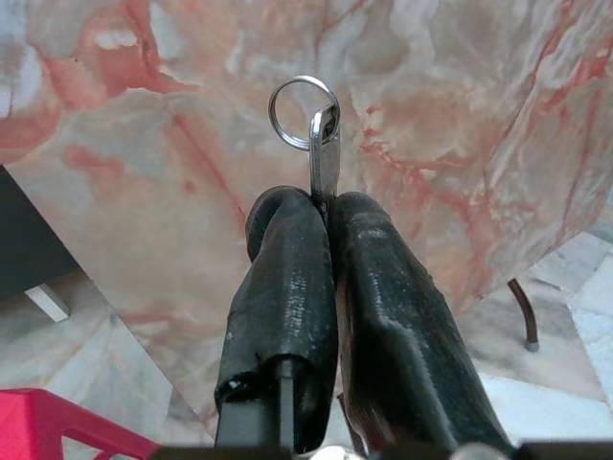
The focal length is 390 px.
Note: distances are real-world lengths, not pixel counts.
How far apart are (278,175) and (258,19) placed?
5.19 inches

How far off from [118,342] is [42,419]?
0.608 m

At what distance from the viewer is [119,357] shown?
1020 mm

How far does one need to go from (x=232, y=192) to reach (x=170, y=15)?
145 mm

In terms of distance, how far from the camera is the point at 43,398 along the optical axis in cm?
51.1

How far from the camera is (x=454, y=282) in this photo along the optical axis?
0.634 meters

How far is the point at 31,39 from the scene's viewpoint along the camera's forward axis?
9.20 inches

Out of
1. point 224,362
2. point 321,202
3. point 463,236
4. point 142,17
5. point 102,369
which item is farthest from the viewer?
point 102,369

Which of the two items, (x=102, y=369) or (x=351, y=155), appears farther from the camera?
(x=102, y=369)

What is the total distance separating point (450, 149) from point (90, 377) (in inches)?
39.90

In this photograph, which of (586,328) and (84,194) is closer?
(84,194)

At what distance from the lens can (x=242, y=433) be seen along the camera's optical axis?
0.060m

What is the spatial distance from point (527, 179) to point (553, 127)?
81mm

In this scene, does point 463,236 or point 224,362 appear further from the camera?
point 463,236

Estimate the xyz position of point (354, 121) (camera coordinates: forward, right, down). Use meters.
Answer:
(0.379, 0.051, -0.098)

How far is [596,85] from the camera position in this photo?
0.565 meters

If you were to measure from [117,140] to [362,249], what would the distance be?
0.264 metres

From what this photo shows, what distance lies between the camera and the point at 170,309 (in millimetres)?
381

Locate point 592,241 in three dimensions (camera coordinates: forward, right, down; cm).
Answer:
(106.7, 80.8, 5.8)

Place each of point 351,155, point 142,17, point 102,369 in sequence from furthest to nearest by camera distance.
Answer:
point 102,369 > point 351,155 > point 142,17

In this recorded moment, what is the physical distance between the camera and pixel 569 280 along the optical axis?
990 millimetres

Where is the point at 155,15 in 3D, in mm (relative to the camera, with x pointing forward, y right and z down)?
(258, -97, -136)

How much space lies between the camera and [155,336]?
39.0cm
